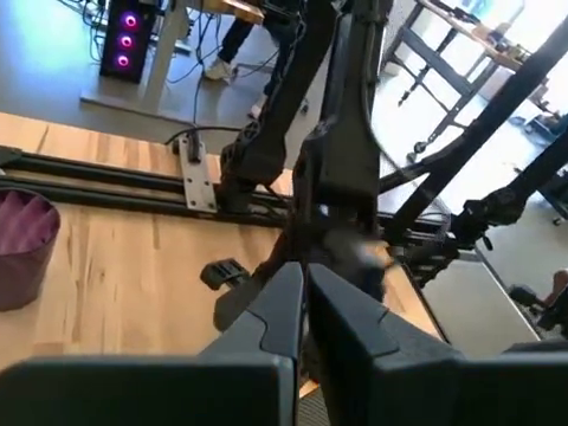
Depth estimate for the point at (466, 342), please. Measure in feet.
6.7 ft
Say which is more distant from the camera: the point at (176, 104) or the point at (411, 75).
the point at (411, 75)
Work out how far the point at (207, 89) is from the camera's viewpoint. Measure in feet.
8.8 ft
